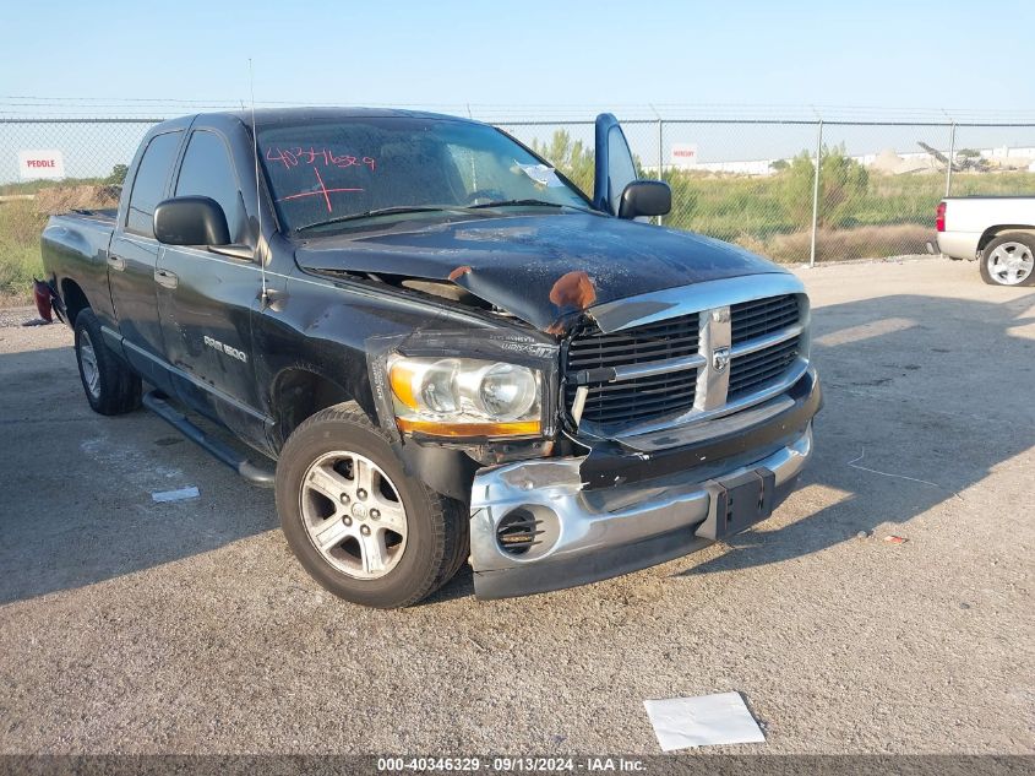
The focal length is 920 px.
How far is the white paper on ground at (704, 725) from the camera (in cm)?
281.4
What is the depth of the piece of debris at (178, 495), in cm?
487.1
